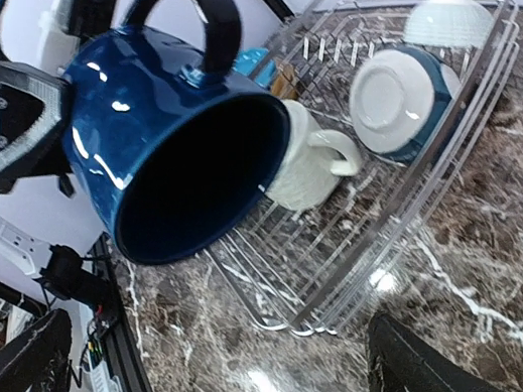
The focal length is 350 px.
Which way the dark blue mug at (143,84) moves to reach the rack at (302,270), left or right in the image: right.
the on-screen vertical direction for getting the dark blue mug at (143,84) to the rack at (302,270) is down
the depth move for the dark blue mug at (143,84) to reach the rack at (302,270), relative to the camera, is farther
